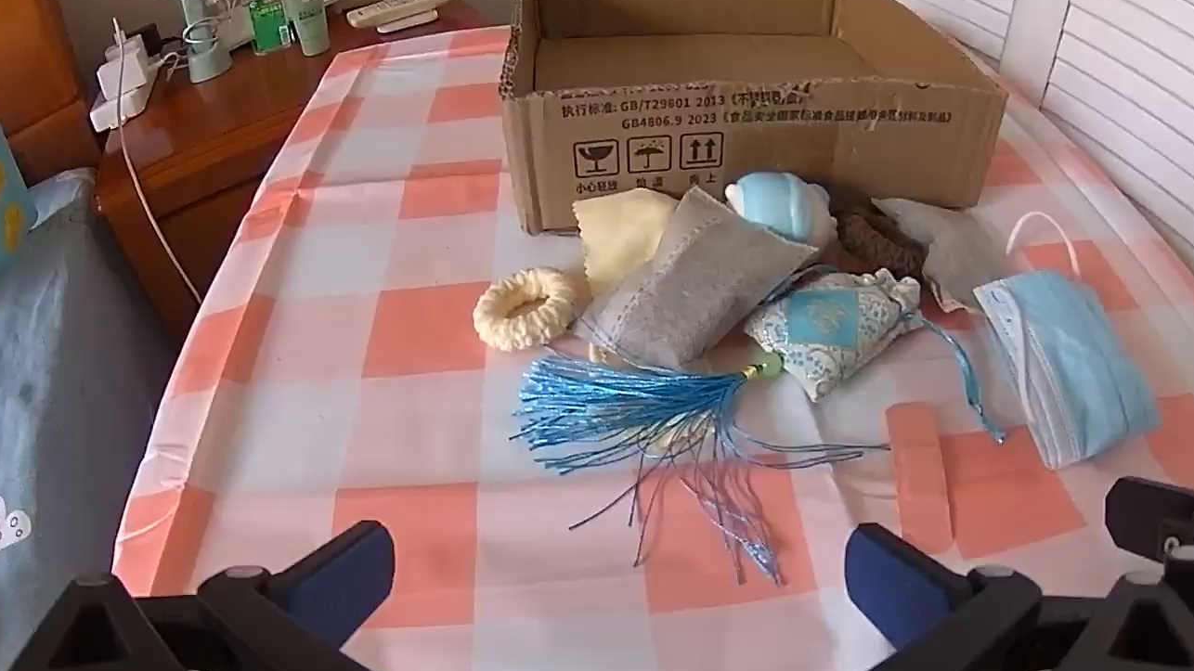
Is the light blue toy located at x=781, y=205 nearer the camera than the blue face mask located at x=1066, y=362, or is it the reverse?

blue face mask

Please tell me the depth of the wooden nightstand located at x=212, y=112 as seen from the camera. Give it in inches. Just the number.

24.0

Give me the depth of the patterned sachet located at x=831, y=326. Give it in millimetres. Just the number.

262

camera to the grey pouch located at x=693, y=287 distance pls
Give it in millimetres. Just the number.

267

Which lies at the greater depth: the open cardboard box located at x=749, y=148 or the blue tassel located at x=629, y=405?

open cardboard box

